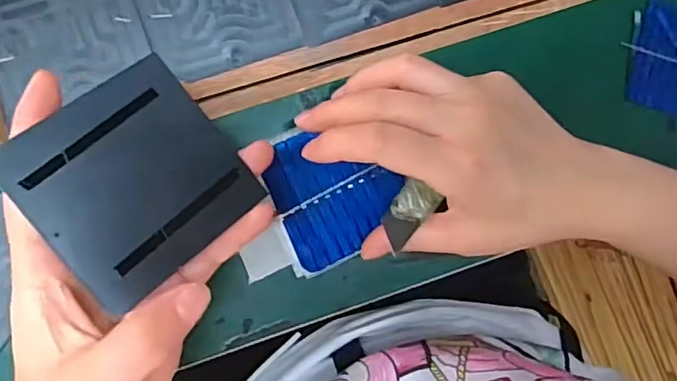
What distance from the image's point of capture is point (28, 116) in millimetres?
225

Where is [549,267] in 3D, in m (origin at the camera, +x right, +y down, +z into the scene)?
(0.366, 0.132, 0.999)

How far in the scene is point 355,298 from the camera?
346mm

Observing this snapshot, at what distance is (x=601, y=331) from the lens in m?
0.948

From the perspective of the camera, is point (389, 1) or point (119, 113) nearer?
point (119, 113)

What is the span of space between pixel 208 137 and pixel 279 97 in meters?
0.088

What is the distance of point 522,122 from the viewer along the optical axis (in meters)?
0.278

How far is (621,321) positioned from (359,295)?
68.2cm

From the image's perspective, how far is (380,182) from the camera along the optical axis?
0.319 meters

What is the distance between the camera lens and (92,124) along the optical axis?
232 mm

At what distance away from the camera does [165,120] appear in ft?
0.802

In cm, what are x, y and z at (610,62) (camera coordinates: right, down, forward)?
(18.1, -8.5, 37.0)

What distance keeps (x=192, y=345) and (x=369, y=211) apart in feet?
0.409

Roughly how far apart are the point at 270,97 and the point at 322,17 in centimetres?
5.5

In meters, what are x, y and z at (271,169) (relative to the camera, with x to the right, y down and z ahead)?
(-0.036, -0.012, 0.311)

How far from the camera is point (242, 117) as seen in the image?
329mm

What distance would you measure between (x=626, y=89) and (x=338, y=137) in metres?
0.218

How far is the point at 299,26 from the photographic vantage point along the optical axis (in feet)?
1.019

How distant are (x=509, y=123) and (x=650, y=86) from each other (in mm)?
159
